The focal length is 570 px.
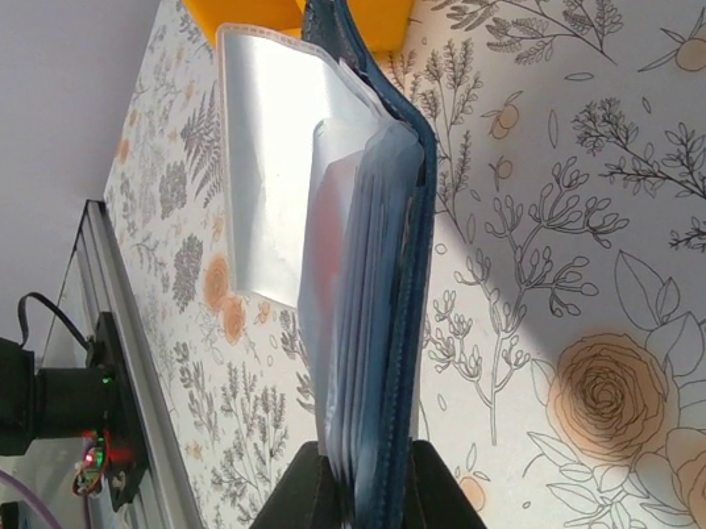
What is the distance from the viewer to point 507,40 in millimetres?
219

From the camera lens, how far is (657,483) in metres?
0.155

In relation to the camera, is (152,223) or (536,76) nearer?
(536,76)

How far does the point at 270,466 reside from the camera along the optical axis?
0.316 metres

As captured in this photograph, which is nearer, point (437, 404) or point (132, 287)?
point (437, 404)

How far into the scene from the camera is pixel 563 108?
195mm

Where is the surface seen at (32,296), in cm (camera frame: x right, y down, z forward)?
(-43.7, 4.4, 77.4)

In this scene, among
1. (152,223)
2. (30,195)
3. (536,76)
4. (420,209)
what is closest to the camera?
(420,209)

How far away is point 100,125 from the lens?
0.686 metres

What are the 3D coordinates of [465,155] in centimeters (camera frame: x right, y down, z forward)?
(4.6, -4.4, 22.9)

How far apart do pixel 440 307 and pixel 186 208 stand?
0.299 meters

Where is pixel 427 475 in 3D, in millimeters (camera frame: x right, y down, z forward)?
(10, 28, 76)

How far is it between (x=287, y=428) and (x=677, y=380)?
0.676ft

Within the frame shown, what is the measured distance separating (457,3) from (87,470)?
0.483 meters

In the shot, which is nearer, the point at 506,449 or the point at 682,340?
the point at 682,340

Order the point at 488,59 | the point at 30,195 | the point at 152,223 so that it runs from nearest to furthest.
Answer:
the point at 488,59
the point at 152,223
the point at 30,195

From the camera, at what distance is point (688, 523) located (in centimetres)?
14.8

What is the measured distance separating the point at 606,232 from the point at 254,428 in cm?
23.6

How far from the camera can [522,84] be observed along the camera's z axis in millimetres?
210

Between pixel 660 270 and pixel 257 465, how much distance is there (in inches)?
9.77

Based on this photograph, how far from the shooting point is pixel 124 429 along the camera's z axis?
485mm

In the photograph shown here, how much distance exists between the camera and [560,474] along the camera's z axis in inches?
7.03

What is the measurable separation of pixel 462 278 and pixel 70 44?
0.586 meters
